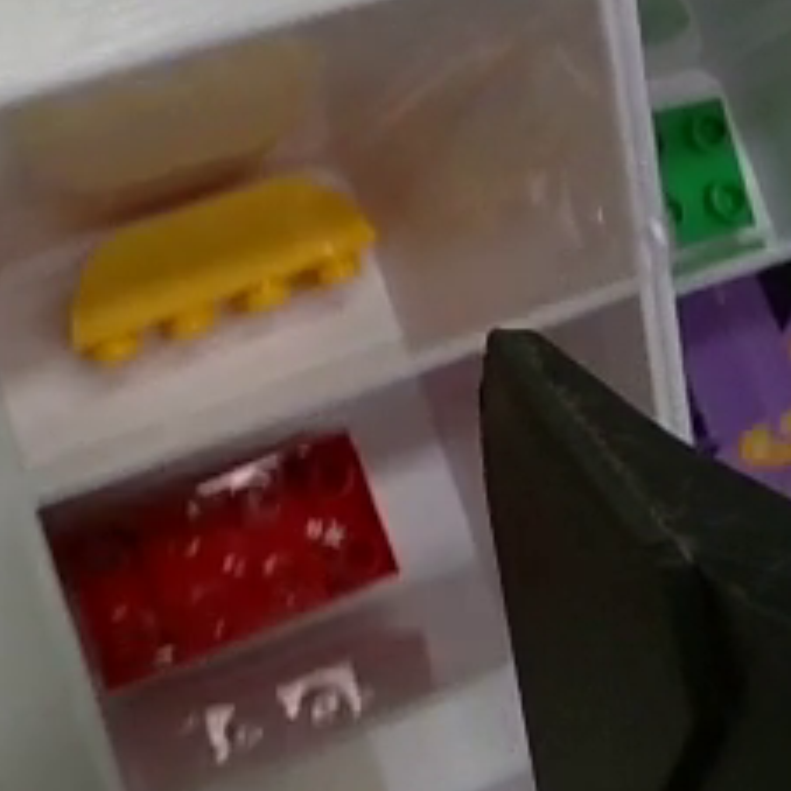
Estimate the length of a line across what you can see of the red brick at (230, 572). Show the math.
Physical size ~ 3.3 cm
Endpoints: (195, 476), (254, 638)
Size in pixels = sqrt((254 - 195)**2 + (638 - 476)**2) = 172 px
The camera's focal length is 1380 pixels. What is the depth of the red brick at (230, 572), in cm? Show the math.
Distance = focal length * physical size / size in pixels = 1380 * 3.3 / 172 = 26.5 cm
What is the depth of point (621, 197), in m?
0.20
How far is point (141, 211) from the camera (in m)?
0.28
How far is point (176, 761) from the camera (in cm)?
26.9
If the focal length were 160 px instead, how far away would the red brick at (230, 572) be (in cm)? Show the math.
Distance = focal length * physical size / size in pixels = 160 * 3.3 / 172 = 3.1 cm
